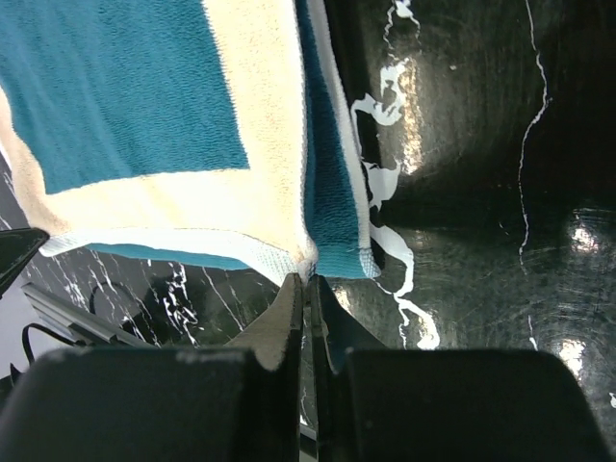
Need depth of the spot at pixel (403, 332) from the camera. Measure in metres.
about 0.182 m
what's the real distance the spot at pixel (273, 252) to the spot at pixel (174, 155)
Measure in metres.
about 0.077 m
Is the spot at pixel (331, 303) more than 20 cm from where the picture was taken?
no
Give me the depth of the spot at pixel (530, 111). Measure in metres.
about 0.110 m
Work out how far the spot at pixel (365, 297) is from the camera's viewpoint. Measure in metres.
about 0.186 m
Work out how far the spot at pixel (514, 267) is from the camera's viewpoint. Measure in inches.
about 5.3 in
